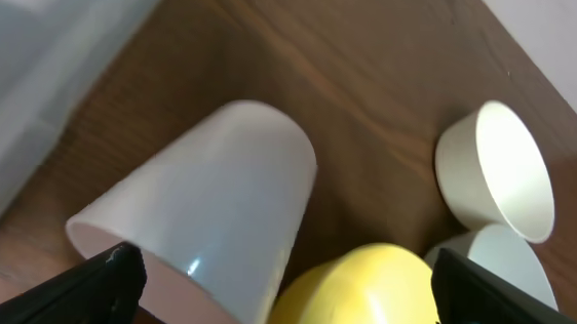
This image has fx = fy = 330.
Question: Of right or left, which half of the picture lacks the white cup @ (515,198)?
Answer: left

Question: Which way should the camera pan to bring the white cup to the middle of the frame: left or right?
Answer: right

